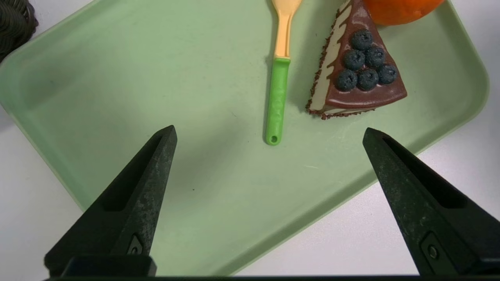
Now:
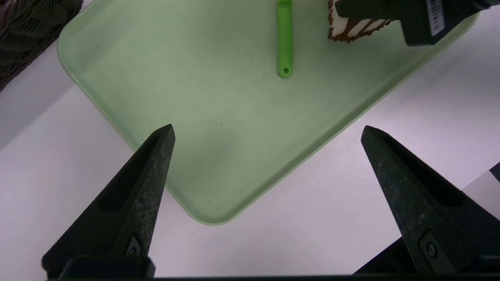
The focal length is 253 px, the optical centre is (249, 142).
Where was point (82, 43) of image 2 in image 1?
[30, 75]
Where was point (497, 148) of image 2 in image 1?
hidden
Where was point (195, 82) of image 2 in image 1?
hidden
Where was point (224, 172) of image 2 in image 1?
[191, 245]
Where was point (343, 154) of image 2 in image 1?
[327, 235]
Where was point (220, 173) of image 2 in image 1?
[186, 245]
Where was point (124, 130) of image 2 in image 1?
[75, 186]
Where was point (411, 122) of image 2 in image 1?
hidden
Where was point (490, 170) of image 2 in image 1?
hidden
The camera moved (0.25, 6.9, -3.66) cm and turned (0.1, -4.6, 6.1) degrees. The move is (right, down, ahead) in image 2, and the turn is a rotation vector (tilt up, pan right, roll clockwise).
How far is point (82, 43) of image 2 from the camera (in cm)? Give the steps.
Same point in image 1: (30, 75)
Lens distortion: small
Corrected for the turn = (30, 75) rotated by (-0.1, 4.6, -6.1) degrees = (58, 101)
Shift in y = 101 - 43 = 58 px
Pixels from centre = 101 - 142 = -41 px
Depth = (focal length * move down - pixels from centre * move ahead) / shift = (253 * 6.9 - (-41) * (-3.66)) / 58 = (1745.7 - 150.06) / 58 = 1595.64 / 58 = 27.5 cm
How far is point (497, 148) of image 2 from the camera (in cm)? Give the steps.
Same point in image 1: hidden, so can't triangulate
Estimated depth ≈ 27.3 cm
